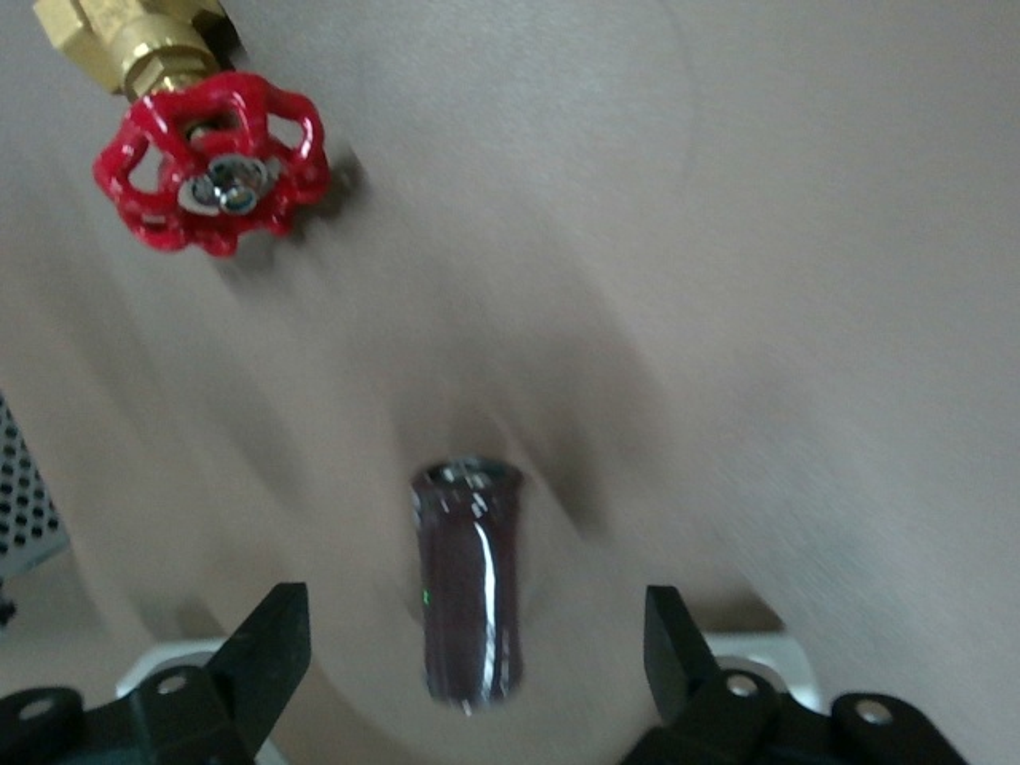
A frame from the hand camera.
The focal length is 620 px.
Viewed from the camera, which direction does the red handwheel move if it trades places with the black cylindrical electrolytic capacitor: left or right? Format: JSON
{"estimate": "right"}
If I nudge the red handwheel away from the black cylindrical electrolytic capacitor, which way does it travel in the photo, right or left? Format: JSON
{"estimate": "left"}
